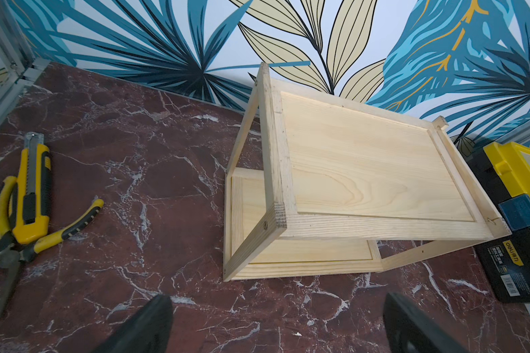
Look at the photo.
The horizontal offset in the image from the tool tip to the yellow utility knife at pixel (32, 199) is 12.5 inches to the left.
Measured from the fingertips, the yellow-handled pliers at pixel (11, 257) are 14.1 inches away.
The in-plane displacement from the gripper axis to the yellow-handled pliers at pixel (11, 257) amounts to 12.3 inches to the left and 4.4 inches down.
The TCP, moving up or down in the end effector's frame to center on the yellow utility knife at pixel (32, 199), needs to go 2.8 inches down.
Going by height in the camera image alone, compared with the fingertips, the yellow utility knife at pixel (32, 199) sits higher.
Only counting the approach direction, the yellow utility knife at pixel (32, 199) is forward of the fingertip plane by 7.3 inches.
